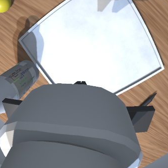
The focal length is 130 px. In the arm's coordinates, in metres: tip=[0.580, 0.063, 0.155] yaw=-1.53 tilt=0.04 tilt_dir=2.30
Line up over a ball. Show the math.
Ball: at (2, 3)
Spot straight below the gripper: (88, 54)
Error right in the image ~ -0.173 m
Error up in the image ~ 0.112 m
Image right, in the arm's axes = (cos(yaw), sin(yaw)) = (cos(-1.53), sin(-1.53)) = (0.041, -0.999)
Image up, in the arm's axes = (-sin(yaw), cos(yaw)) = (0.999, 0.041)
Move = error right * image right + error up * image up = -0.173 * (0.041, -0.999) + 0.112 * (0.999, 0.041) = (0.105, 0.177) m
Goal = tip + move = (0.580, 0.063) + (0.105, 0.177) = (0.685, 0.240) m
Distance to move = sqrt(0.105**2 + 0.177**2) = 0.206 m
Lined up before moving (within 0.02 m)? 0.206 >= 0.02, so no
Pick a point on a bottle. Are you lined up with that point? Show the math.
Bottle: at (6, 88)
Spot straight below the gripper: (88, 54)
Error right in the image ~ -0.118 m
Error up in the image ~ -0.028 m
Image right, in the arm's axes = (cos(yaw), sin(yaw)) = (cos(-1.53), sin(-1.53)) = (0.041, -0.999)
Image up, in the arm's axes = (-sin(yaw), cos(yaw)) = (0.999, 0.041)
Move = error right * image right + error up * image up = -0.118 * (0.041, -0.999) + (-0.028) * (0.999, 0.041) = (-0.033, 0.117) m
Goal = tip + move = (0.580, 0.063) + (-0.033, 0.117) = (0.547, 0.180) m
Distance to move = sqrt((-0.033)**2 + 0.117**2) = 0.122 m
Lined up (within 0.02 m)? 0.122 >= 0.02, so no
